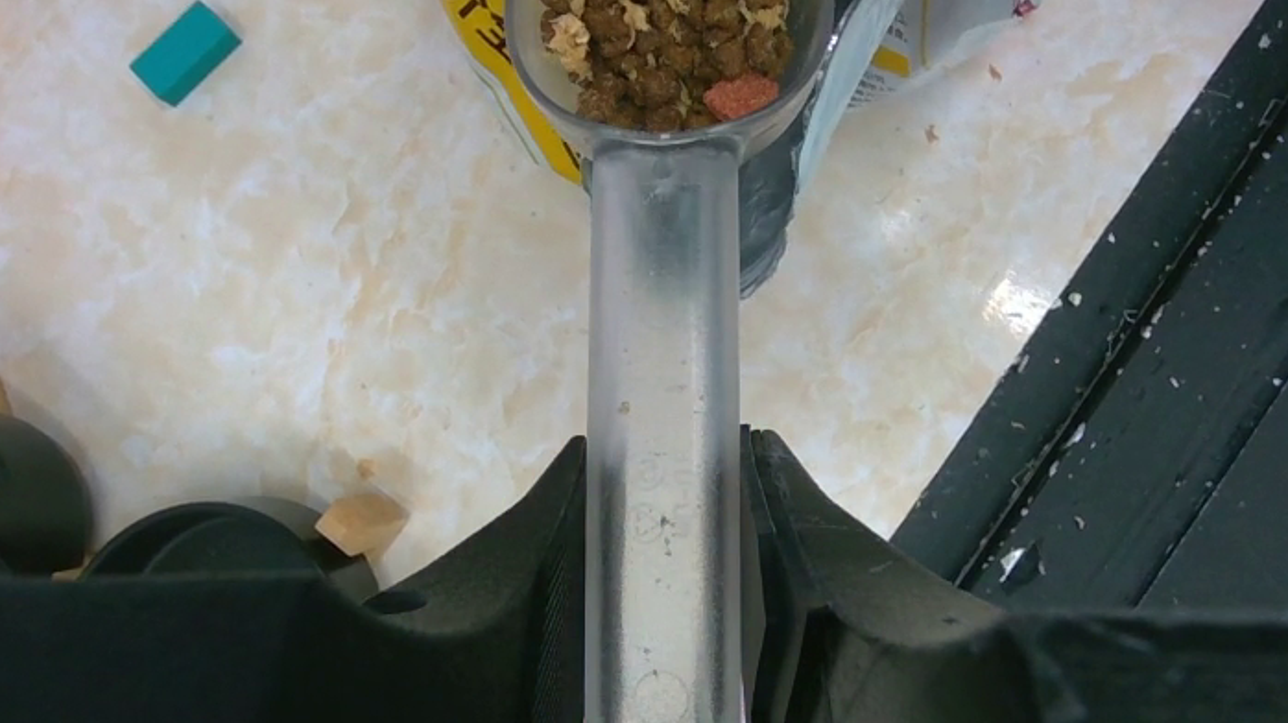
> Estimate the actual length of the teal block @ column 200, row 41.
around 5.0cm
> How wide does the hand have to open to take the teal block @ column 200, row 41?
around 2.8cm
> Work out how far the teal block @ column 200, row 41 is from the camera's viewpoint.
around 40.0cm
